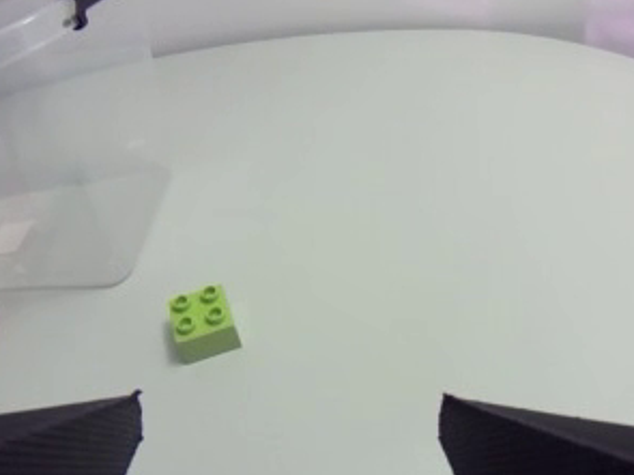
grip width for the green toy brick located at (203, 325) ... 3.2 cm
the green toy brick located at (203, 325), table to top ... 2.2 cm
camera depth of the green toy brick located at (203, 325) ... 24.6 cm
